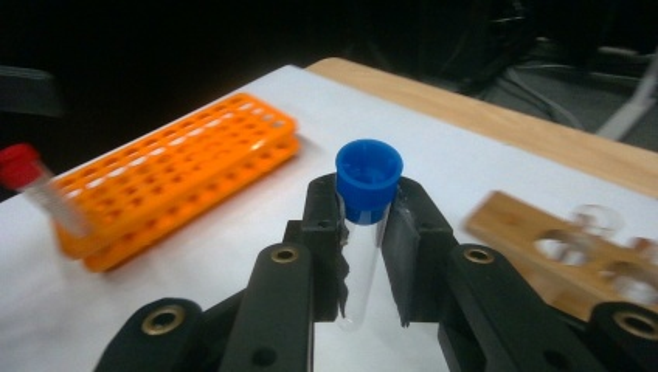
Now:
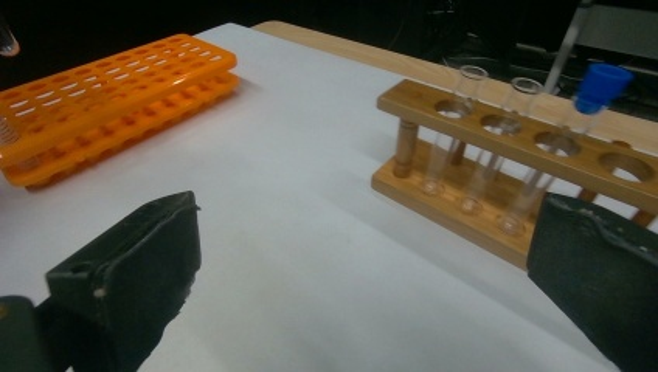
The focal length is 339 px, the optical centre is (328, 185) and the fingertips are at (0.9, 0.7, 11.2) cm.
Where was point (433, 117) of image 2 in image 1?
[537, 260]
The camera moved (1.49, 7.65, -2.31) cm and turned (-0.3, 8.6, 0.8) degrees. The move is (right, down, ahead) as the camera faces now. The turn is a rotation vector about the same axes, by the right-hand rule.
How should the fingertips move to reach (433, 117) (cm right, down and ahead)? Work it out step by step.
Match in image 1: (537, 260)
Lens distortion: small
With the camera's turn undone = (537, 260) rotated by (0.3, -8.6, -0.8) degrees = (473, 250)
Shift in y = 250 - 117 = 133 px
Pixels from centre = 250 - 185 = 65 px
Depth = (focal length × move down - pixels from centre × move ahead) / shift = (339 × 7.65 - 65 × (-2.31)) / 133 = (2593.35 - (-150.15)) / 133 = 2743.5 / 133 = 20.6 cm
Right of the camera = (x - centre x) × depth / focal length = (433 - 328) × 20.6 / 339 = 6.4 cm
Down from the camera = (y - centre y) × depth / focal length = (117 - 185) × 20.6 / 339 = -4.1 cm
Offset = (right, down, depth) - fingertips = (6.4, -4.1, 20.6) - (0.9, 0.7, 11.2) = (5.5, -4.8, 9.4) cm
Between the fingers? no
